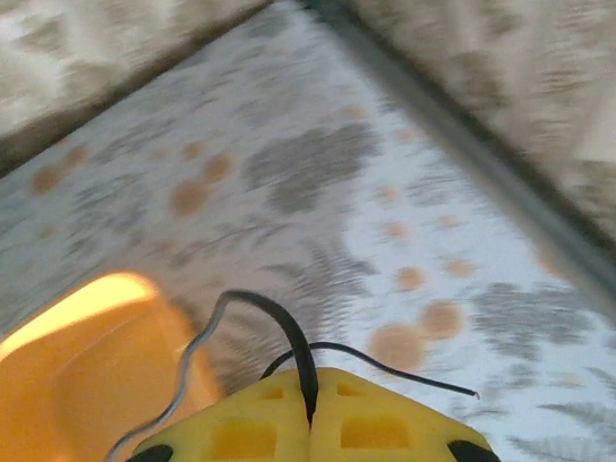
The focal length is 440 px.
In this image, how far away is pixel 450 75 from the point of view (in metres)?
0.418

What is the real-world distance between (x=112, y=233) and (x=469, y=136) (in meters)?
0.350

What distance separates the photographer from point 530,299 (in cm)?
32.5

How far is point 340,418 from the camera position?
0.071m

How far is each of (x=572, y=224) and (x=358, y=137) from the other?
193mm

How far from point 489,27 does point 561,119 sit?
0.283ft

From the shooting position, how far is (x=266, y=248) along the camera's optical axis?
0.387 metres

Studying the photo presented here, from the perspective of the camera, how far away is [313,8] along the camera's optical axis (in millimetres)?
506

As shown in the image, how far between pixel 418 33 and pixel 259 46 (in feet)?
0.569

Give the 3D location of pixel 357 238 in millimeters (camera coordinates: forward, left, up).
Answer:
(373, -41, -6)

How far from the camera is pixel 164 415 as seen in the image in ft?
1.131

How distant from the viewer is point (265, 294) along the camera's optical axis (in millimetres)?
370

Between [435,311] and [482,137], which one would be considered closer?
[435,311]

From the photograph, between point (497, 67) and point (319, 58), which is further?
point (319, 58)

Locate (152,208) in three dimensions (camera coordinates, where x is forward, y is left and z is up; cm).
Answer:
(43.1, 15.3, 2.2)

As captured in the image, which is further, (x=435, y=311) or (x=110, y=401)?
(x=110, y=401)

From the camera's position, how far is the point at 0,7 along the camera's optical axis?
38.8cm
